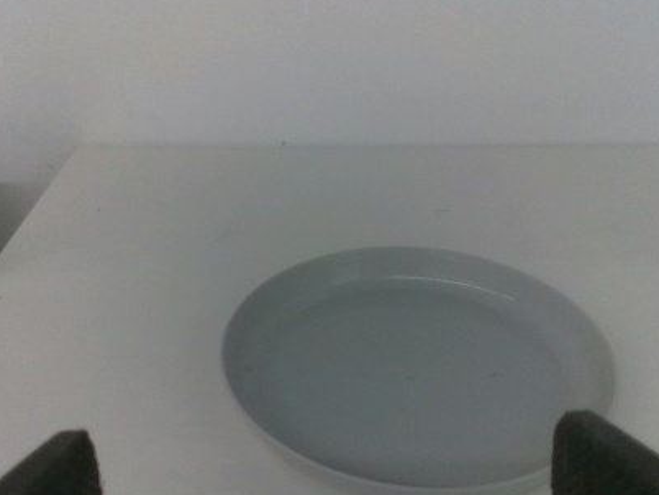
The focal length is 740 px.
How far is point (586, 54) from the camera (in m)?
0.59
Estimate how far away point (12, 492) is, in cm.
9.4
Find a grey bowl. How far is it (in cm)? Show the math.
Position in the image: (413, 358)
Opposite edges: (223, 346), (609, 402)
Span in the image = sqrt((609 - 223)**2 + (402 - 346)**2) = 390 px
Physical span ~ 18.7 cm
Distance from the camera = focal length * physical span / span in the image = 740 * 18.7 / 390 = 35.5 cm
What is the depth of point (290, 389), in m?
0.37
